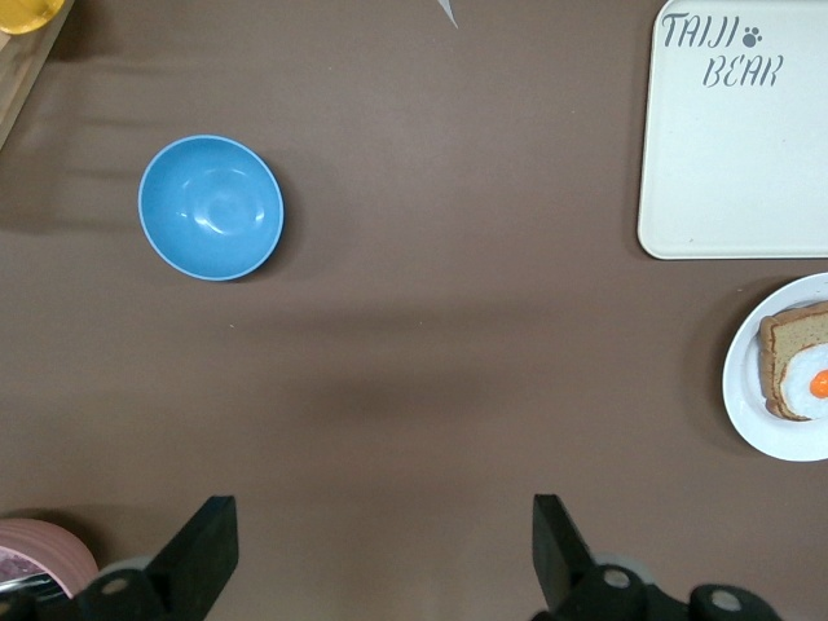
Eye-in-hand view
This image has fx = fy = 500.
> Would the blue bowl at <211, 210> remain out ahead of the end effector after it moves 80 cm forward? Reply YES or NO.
NO.
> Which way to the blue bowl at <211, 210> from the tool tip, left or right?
Left.
